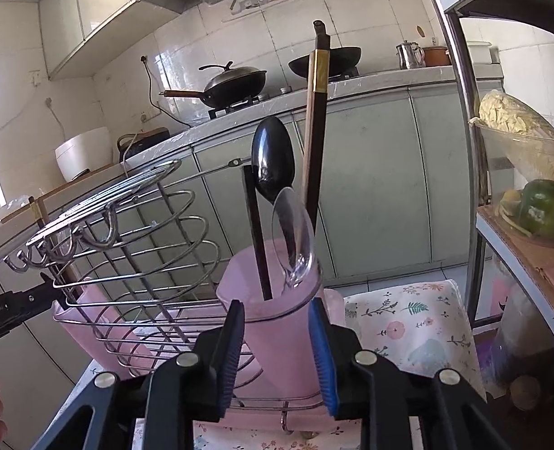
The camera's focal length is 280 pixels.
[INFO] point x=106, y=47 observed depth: 1.178 m
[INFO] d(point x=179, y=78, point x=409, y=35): 1.281 m
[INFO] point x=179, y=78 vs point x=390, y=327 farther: point x=179, y=78
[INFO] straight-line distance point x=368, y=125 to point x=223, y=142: 0.499 m
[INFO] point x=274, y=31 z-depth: 1.201 m
